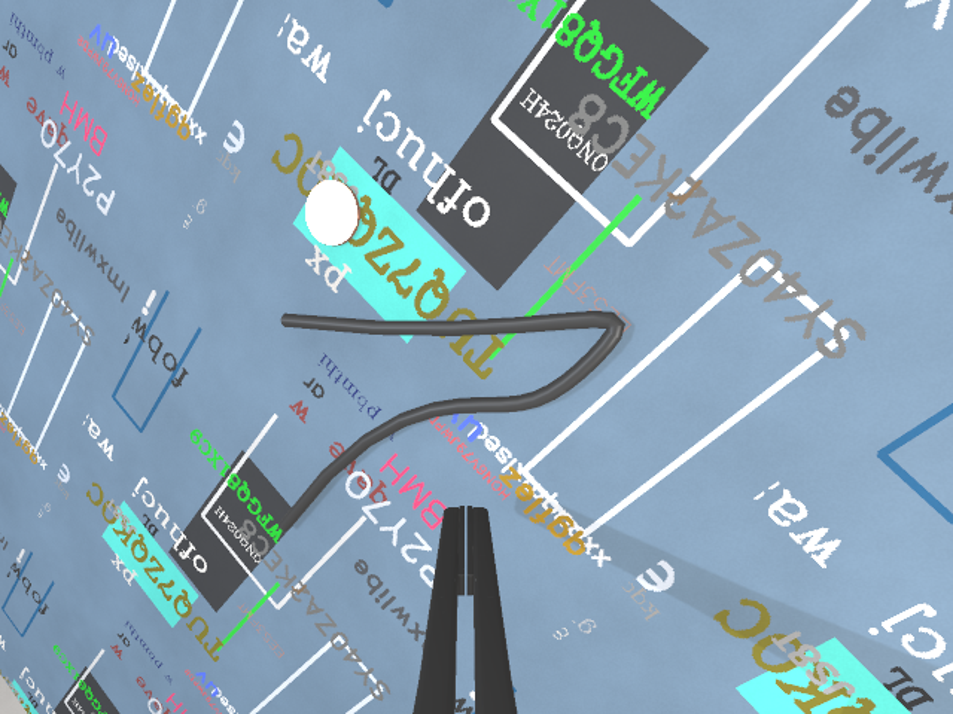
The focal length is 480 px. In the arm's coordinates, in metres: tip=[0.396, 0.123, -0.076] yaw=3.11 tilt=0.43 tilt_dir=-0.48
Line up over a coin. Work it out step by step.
Coin: pixel (332, 213)
Where the gripper would land: (487, 488)
Error right in the picture ≈ -0.064 m
Error up in the picture ≈ 0.103 m
Picture right, in the arm's axes = (cos(yaw), sin(yaw)) = (cos(3.11), sin(3.11)) = (-1.000, 0.032)
Picture up, in the arm's axes = (-sin(yaw), cos(yaw)) = (-0.032, -1.000)
Move = error right * picture right + error up * picture up = -0.064 * (-1.000, 0.032) + 0.103 * (-0.032, -1.000) = (0.061, -0.105) m
Target = tip + move = (0.396, 0.123) + (0.061, -0.105) = (0.457, 0.018) m
Length of the move = sqrt(0.061^2 + (-0.105)^2) = 0.121 m
Lined up before moving (within 0.02 m)? 0.121 >= 0.02, so no
